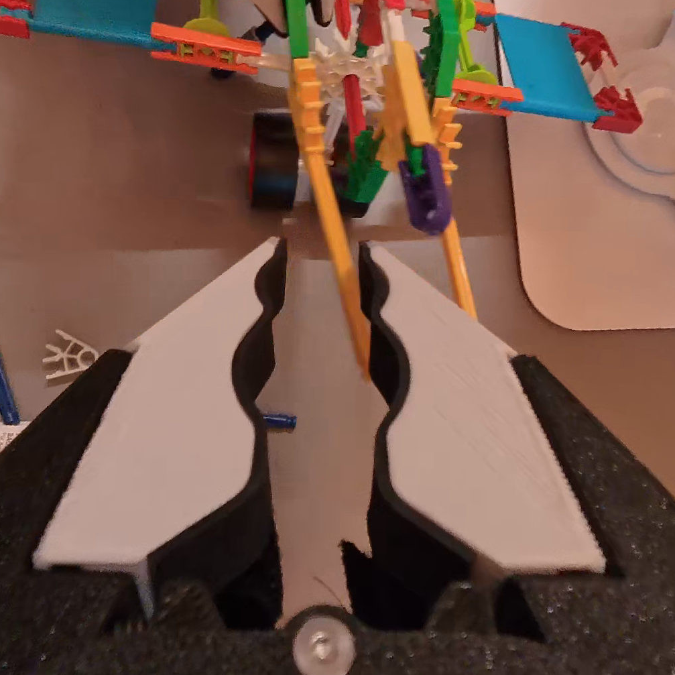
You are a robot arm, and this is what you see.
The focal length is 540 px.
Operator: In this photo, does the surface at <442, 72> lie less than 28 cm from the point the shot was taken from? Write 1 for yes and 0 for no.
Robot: 1
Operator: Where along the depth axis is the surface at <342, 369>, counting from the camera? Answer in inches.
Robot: About 10.3 in
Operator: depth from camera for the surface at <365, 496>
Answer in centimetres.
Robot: About 25.8 cm
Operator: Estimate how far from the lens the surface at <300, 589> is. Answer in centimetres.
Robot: About 25.0 cm
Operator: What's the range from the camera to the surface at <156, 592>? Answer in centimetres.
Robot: About 6.5 cm
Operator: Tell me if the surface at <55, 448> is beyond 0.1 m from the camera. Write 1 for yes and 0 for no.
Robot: 0
